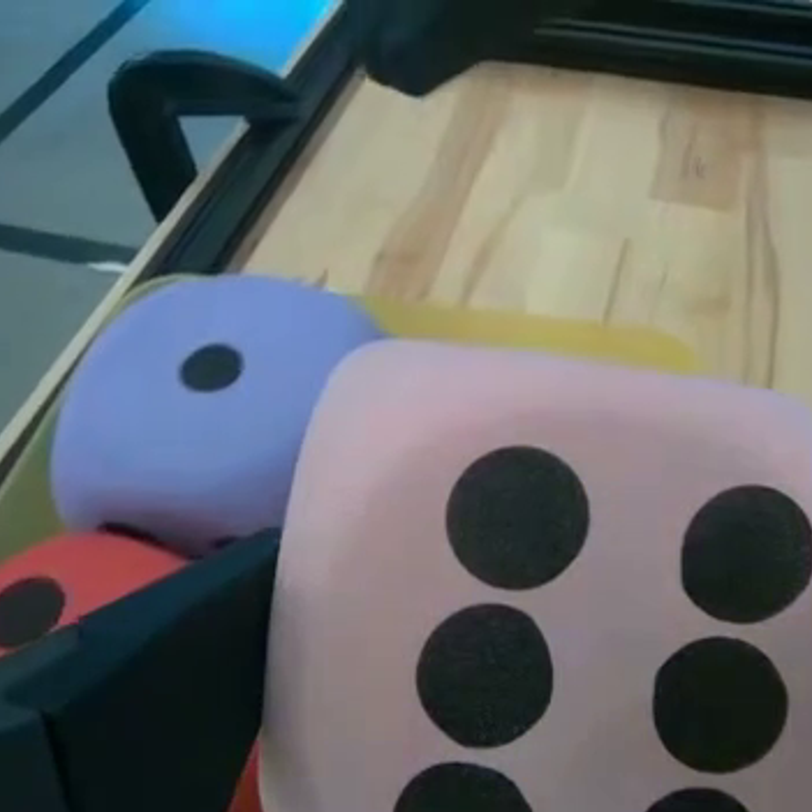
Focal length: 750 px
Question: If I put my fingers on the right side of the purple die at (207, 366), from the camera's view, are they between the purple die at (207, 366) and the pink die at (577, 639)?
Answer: yes

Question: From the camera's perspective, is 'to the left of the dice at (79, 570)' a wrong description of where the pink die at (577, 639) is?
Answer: yes

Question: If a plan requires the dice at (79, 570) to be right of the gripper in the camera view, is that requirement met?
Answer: no

